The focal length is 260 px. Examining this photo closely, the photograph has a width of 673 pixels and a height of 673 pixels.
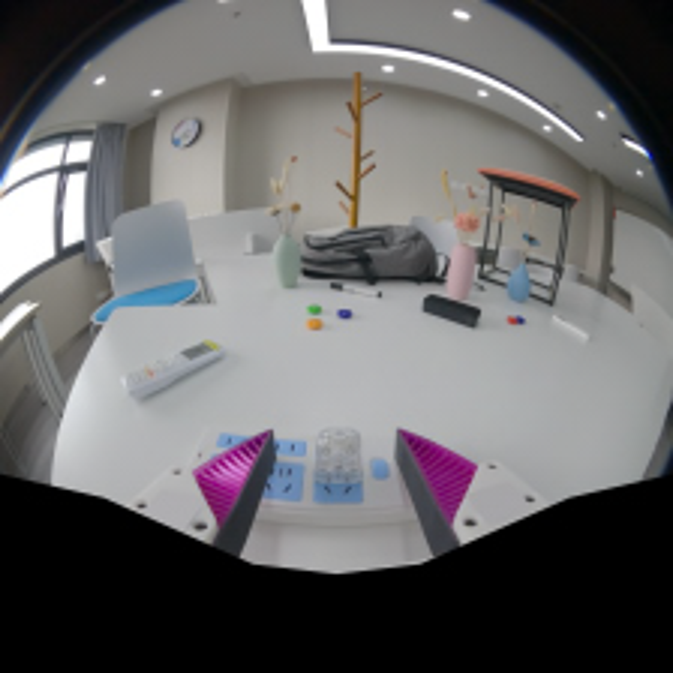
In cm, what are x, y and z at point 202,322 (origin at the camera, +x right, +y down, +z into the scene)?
(-27.9, -2.6, 49.8)

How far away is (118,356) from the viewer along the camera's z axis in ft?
1.181

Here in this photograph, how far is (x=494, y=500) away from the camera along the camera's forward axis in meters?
0.066

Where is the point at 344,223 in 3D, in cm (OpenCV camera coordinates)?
(7.6, -120.3, 266.0)

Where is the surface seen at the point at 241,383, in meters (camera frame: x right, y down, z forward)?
(-0.128, 0.064, 0.334)

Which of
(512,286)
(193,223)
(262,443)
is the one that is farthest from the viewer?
(193,223)

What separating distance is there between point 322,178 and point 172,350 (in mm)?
2639

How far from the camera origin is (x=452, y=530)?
6.0cm

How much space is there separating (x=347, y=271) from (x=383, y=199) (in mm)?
2241

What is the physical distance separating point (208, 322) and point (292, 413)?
1.051ft

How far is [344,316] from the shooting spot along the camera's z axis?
0.531 metres

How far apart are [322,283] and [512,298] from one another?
24.92 inches

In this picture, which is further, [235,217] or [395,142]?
[395,142]

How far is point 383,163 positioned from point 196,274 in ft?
7.642

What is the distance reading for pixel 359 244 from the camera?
774mm

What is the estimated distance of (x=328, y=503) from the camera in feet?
0.538

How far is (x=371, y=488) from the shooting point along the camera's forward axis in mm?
177

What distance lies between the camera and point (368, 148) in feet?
7.444

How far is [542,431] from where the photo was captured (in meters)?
0.242

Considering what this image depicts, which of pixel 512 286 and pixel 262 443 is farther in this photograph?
pixel 512 286

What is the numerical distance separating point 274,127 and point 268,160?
1.384 feet

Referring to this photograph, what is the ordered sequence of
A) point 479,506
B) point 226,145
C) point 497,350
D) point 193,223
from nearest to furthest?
1. point 479,506
2. point 497,350
3. point 193,223
4. point 226,145

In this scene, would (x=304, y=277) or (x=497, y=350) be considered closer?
(x=497, y=350)
